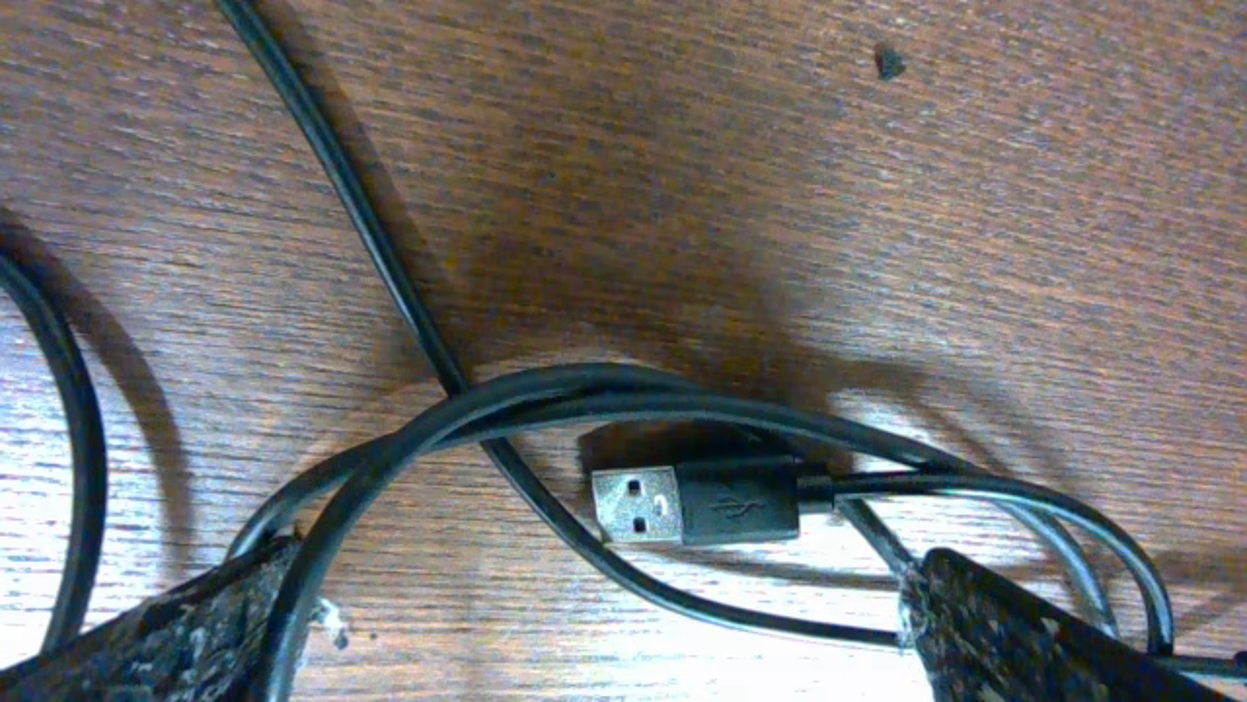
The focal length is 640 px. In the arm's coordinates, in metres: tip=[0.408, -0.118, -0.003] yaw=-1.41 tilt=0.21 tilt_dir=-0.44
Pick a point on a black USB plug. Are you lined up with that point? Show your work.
Black USB plug: at (698, 504)
Going straight down, the gripper lands at: (614, 553)
Error right in the picture ≈ 0.012 m
Error up in the picture ≈ 0.011 m
Picture right, in the arm's axes = (cos(yaw), sin(yaw)) = (cos(-1.41), sin(-1.41)) = (0.160, -0.987)
Picture up, in the arm's axes = (-sin(yaw), cos(yaw)) = (0.987, 0.160)
Move = error right × picture right + error up × picture up = 0.012 × (0.160, -0.987) + 0.011 × (0.987, 0.160) = (0.013, -0.010) m
Target = tip + move = (0.408, -0.118) + (0.013, -0.010) = (0.421, -0.128) m
Length of the move = √(0.013² + (-0.010)²) = 0.016 m
Lined up (within 0.02 m)? 0.016 < 0.02, so yes
